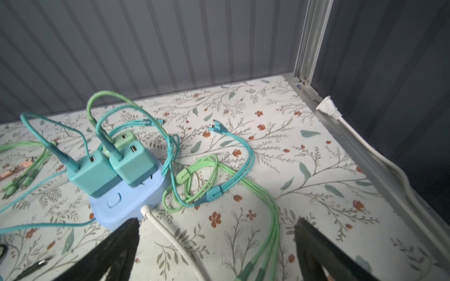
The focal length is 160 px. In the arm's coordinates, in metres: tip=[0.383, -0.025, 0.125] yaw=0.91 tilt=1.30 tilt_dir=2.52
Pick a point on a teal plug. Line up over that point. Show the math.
Teal plug: pixel (96, 178)
Going straight down, the gripper lands at: (228, 268)
Error right in the image ≈ -0.156 m
Error up in the image ≈ 0.078 m
Image right, in the arm's axes = (cos(yaw), sin(yaw)) = (cos(0.91), sin(0.91)) = (0.614, 0.790)
Image up, in the arm's axes = (-sin(yaw), cos(yaw)) = (-0.790, 0.614)
Move = error right × image right + error up × image up = -0.156 × (0.614, 0.790) + 0.078 × (-0.790, 0.614) = (-0.157, -0.075) m
Goal = tip + move = (0.383, -0.025) + (-0.157, -0.075) = (0.226, -0.100) m
Distance to move = √((-0.157)² + (-0.075)²) = 0.174 m
Lined up already (within 0.02 m)? 0.174 ≥ 0.02, so no
